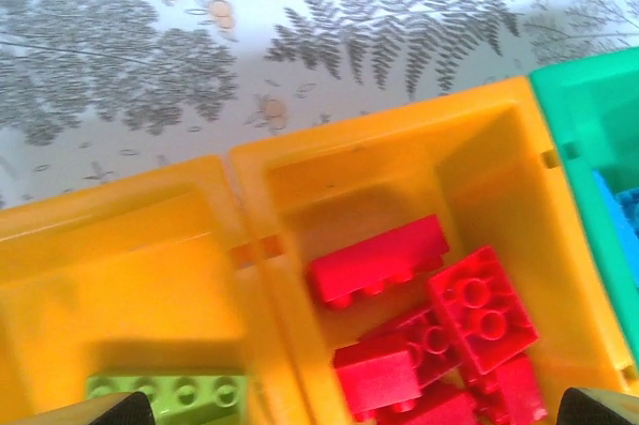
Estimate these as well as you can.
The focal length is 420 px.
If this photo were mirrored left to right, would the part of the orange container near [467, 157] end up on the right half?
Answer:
No
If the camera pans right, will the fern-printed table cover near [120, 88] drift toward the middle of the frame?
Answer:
No
